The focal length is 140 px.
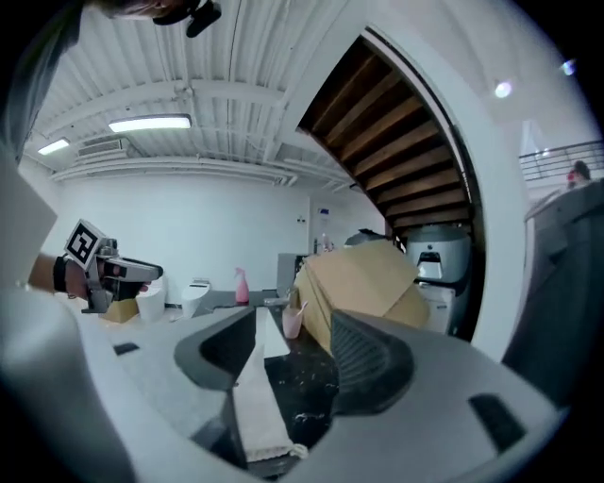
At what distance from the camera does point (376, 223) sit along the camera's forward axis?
3679 mm

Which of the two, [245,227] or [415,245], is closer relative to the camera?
[415,245]

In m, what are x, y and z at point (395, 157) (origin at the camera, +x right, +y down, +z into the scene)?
(1.125, -0.933, 1.254)

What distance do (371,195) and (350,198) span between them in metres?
1.606

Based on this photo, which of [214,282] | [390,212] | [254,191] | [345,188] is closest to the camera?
[390,212]

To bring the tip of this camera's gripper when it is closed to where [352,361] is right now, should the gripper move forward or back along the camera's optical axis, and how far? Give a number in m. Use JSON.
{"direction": "back", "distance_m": 0.042}

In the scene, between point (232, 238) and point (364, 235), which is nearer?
point (364, 235)

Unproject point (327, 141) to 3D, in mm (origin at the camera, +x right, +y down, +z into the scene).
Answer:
(425, -1271, 1590)

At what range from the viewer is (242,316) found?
0.081 metres

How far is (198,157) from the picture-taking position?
180.5cm

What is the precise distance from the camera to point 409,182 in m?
1.444

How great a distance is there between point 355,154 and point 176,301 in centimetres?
362.9

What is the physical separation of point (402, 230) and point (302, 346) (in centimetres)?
250.8

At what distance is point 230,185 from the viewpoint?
2.475 meters

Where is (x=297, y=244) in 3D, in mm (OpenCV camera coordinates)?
(56, 84, 2887)

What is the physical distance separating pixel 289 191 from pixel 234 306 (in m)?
2.571

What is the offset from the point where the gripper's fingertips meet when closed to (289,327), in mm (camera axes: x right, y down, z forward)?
(-14, 277, 382)

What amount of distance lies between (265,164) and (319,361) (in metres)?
2.813

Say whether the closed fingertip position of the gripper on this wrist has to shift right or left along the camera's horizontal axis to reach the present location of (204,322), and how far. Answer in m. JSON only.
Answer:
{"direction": "left", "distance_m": 0.039}

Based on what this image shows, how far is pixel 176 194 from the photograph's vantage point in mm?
2105

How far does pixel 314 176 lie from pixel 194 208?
247.1cm

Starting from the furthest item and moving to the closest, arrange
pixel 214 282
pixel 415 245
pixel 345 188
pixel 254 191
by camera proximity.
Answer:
1. pixel 345 188
2. pixel 254 191
3. pixel 214 282
4. pixel 415 245

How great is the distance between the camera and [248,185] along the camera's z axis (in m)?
2.592

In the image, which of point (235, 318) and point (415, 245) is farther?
point (415, 245)

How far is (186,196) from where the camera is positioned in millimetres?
2178

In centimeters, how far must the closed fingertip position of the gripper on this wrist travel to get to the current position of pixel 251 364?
38.8

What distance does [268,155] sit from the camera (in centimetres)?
192.9
